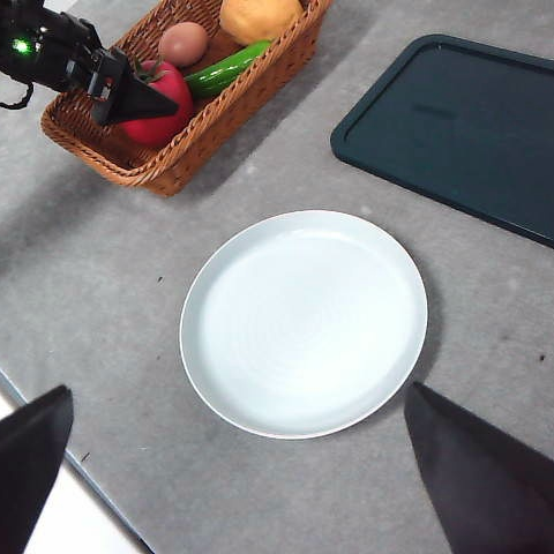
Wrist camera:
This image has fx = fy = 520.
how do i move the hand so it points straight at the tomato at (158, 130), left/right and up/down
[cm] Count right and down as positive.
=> (-7.8, -2.0)
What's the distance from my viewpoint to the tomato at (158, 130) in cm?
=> 50.8
